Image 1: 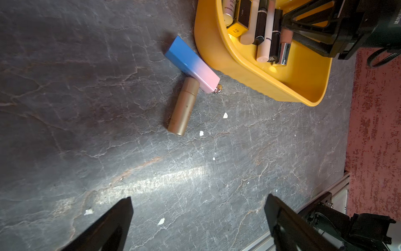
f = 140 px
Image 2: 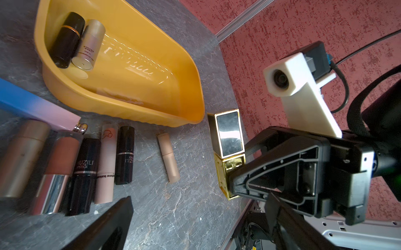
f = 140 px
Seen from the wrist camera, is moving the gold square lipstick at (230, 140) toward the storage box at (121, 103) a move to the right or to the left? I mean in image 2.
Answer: Left
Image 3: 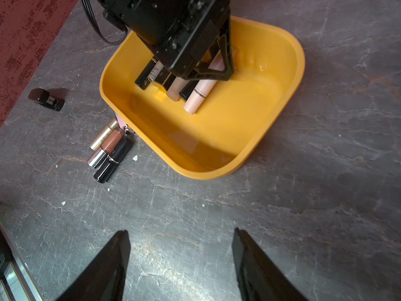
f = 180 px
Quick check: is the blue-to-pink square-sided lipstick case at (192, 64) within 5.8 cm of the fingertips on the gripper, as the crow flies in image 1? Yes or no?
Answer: No
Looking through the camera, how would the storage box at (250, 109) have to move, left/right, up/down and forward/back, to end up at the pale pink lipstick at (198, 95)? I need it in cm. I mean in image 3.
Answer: Left: 6.4 cm, up: 1.9 cm, forward: 1.3 cm
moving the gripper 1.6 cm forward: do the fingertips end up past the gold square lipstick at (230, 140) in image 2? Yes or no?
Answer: No
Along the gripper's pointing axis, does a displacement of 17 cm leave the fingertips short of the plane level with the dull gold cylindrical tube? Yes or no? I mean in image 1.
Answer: No
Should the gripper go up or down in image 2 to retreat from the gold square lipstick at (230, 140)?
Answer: Down
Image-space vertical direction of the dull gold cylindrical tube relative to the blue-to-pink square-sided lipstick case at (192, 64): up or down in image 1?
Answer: Down
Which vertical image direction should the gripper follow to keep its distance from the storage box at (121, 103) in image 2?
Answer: Down
